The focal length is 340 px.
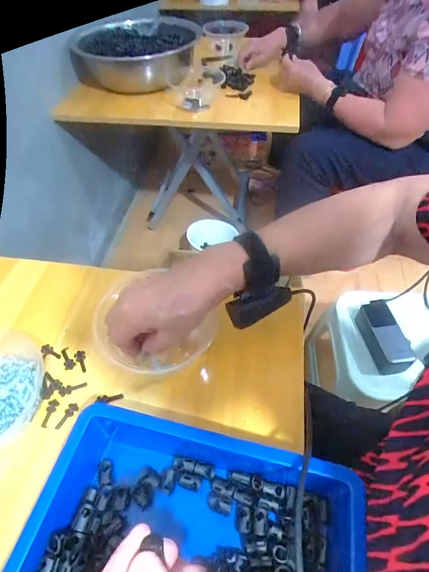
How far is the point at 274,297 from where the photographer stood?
1.223 ft

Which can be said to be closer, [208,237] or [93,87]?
[93,87]

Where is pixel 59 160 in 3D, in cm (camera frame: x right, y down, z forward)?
(-42.0, -34.1, 93.6)

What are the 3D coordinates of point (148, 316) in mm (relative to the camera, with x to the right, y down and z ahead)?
(-64, 30, 330)

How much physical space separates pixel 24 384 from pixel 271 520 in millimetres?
279

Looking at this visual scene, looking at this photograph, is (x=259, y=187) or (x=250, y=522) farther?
(x=259, y=187)

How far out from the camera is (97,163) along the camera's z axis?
1073mm

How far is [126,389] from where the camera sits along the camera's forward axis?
39.2cm

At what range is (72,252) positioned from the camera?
3.559 ft

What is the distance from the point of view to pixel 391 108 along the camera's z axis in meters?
0.745

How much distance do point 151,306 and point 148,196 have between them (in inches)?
52.91

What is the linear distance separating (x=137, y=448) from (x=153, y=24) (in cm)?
115.4

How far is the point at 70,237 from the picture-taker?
1.067 meters

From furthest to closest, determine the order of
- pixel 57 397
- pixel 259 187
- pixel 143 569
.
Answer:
1. pixel 259 187
2. pixel 57 397
3. pixel 143 569

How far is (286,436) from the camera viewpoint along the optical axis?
355 mm

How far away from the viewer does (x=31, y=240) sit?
3.212 ft

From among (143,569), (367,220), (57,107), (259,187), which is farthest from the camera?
(259,187)

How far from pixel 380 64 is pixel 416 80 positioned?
0.512 ft

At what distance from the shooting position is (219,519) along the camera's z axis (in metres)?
0.310

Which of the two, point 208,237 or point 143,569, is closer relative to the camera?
point 143,569

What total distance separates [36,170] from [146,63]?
39.1 cm

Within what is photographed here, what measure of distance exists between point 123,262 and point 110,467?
3.104ft

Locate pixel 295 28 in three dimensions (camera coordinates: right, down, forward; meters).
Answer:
(0.216, -0.690, 0.924)
